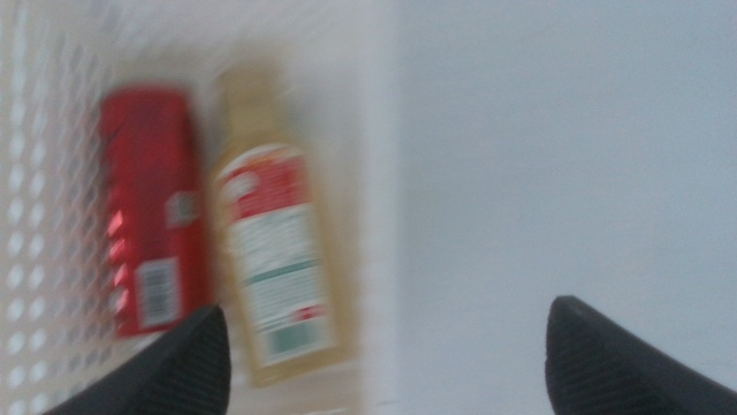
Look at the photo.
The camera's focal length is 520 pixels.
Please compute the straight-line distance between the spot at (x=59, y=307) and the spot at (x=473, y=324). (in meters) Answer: 0.244
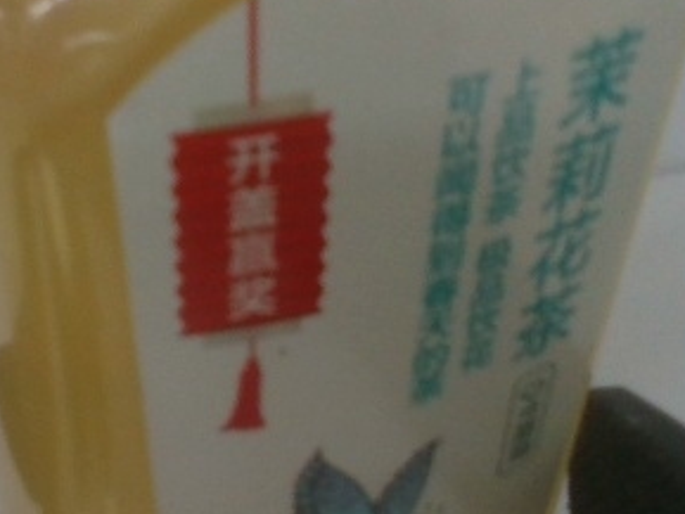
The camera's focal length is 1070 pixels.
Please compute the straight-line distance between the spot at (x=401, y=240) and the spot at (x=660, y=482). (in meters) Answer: 0.048
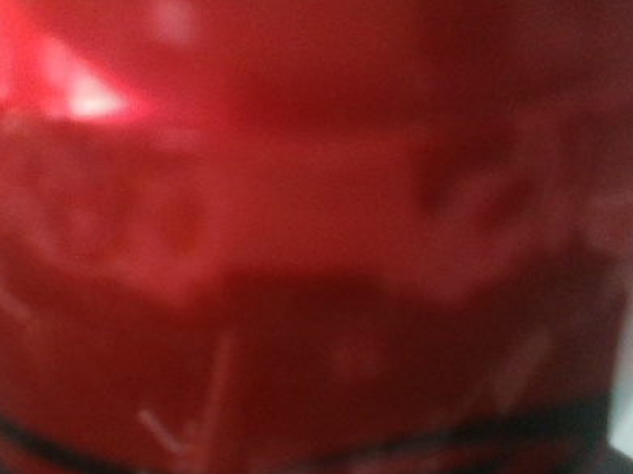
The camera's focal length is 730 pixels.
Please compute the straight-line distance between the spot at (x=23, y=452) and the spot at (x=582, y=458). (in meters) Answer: 0.064
